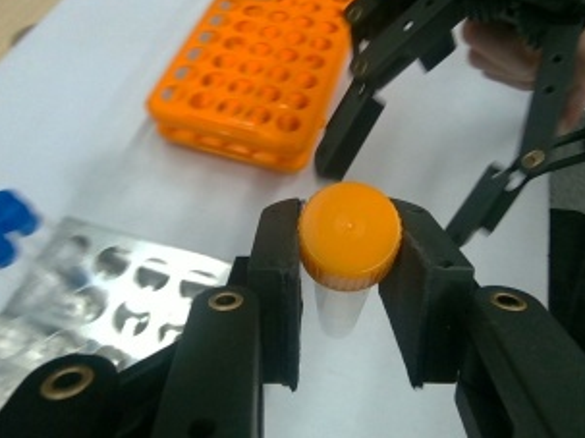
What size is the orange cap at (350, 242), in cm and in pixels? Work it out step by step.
True size ≈ 2.4 cm
Edge pixels: (350, 182), (350, 290)
Size in pixels = 290 − 182 = 108 px
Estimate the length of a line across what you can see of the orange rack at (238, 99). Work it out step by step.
True size ≈ 12.4 cm
Edge pixels: (190, 36), (337, 77)
Size in pixels = √((337 − 190)² + (77 − 36)²) = 153 px
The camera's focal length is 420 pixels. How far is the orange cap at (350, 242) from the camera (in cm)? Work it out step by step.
Distance from the camera = focal length × true size ÷ size in pixels = 420 × 2.4 ÷ 108 = 9.3 cm
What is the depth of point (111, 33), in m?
0.410
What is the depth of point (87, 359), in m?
0.061
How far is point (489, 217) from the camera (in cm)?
14.6
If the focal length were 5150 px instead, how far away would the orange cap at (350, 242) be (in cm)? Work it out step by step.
Distance from the camera = focal length × true size ÷ size in pixels = 5150 × 2.4 ÷ 108 = 114.4 cm
